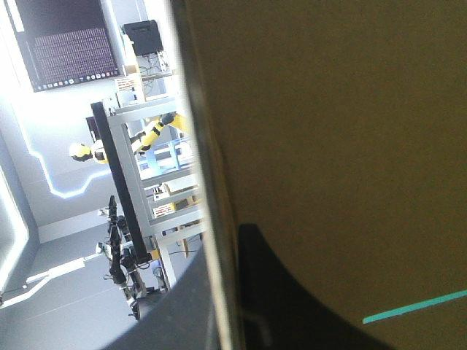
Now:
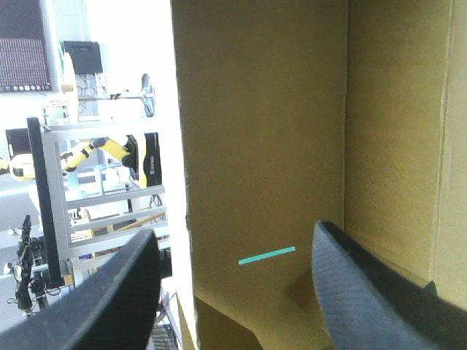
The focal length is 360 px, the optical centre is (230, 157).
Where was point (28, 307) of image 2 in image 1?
[123, 281]
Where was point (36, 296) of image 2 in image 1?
[128, 271]
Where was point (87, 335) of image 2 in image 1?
on the gripper
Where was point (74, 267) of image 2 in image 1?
[159, 242]
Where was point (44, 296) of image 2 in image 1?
[136, 270]
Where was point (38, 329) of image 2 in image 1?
on the gripper
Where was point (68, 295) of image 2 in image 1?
on the gripper
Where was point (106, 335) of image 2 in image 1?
on the gripper
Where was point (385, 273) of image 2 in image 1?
on the gripper
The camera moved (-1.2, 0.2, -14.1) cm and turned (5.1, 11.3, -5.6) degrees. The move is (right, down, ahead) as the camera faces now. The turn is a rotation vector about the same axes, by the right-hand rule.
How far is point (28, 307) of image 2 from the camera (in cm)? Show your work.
In image 1: (123, 281)
Lens distortion: small
Without the rotation = (123, 281) rotated by (-5.1, -11.3, 5.6) degrees = (19, 315)
Parallax in x = 19 - 28 = -9 px, too small to triangulate
Estimated depth: about 313.8 cm
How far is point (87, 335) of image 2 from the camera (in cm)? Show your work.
In image 1: it moves with the camera, so can't triangulate
Estimated depth: about 6.5 cm
